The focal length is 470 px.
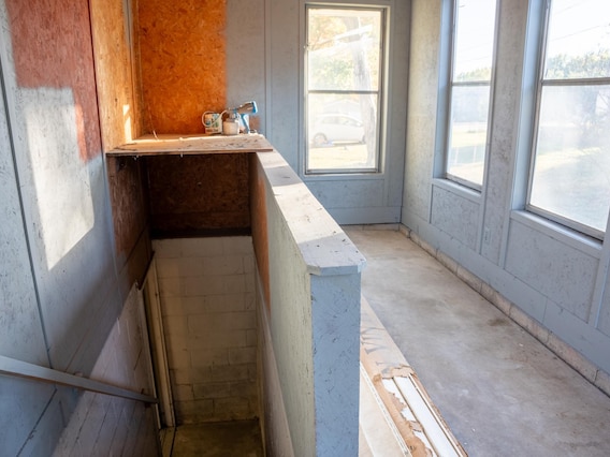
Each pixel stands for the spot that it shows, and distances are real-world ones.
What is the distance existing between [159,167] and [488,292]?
10.7 ft

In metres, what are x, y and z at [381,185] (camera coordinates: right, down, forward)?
(0.98, -0.56, 5.98)

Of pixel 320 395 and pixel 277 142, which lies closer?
pixel 320 395

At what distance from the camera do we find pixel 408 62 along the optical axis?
5.64m

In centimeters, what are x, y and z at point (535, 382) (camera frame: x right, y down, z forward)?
(140, 94, 284)

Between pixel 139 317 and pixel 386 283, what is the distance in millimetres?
2169

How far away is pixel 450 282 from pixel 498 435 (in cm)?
206

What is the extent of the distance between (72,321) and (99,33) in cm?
198

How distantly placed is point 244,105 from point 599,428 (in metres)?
4.02

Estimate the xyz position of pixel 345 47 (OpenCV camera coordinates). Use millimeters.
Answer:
(477, -2142, 5545)

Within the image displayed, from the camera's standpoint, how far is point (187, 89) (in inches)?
202

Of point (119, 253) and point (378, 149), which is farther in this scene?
point (378, 149)

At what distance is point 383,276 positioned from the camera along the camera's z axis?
4508mm

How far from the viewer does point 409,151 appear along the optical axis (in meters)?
5.77

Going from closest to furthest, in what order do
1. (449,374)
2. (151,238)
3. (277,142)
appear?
(449,374) → (151,238) → (277,142)

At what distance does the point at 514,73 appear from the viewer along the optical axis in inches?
142

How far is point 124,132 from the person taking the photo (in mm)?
3782

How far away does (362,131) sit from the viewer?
19.2ft

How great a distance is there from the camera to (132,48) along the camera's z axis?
15.0ft

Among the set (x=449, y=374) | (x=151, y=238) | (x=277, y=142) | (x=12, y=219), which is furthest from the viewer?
(x=277, y=142)

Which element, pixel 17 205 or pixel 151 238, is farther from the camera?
pixel 151 238

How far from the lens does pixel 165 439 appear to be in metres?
4.67

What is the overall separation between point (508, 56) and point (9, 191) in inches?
140
